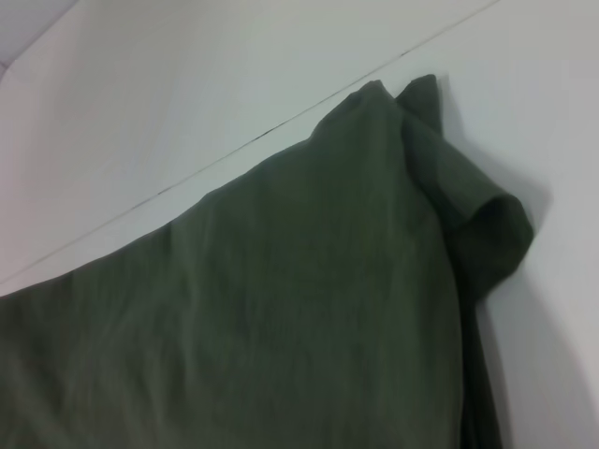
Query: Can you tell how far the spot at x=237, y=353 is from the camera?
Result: Around 0.310 m.
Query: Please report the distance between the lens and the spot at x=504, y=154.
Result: Around 0.264 m.
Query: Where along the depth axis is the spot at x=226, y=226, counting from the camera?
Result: Around 0.371 m.
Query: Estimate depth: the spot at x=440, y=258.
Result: Around 0.254 m.
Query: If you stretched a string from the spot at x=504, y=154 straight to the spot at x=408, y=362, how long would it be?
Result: Around 0.106 m.
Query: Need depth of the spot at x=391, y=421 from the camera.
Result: Around 0.233 m.
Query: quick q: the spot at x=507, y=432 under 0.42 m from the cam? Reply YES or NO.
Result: YES.
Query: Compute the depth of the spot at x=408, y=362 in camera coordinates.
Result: Around 0.239 m.
